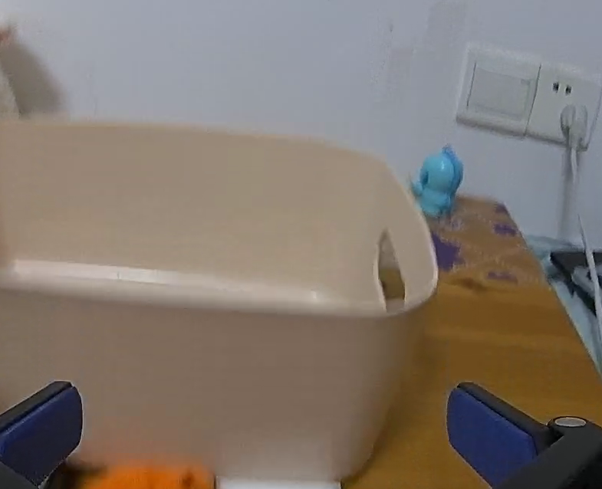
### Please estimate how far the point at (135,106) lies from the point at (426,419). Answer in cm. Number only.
48.7

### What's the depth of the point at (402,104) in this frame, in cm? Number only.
61.9

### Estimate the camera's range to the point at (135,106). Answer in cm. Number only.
63.2

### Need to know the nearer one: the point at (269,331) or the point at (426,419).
point at (269,331)

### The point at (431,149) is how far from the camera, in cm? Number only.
64.1

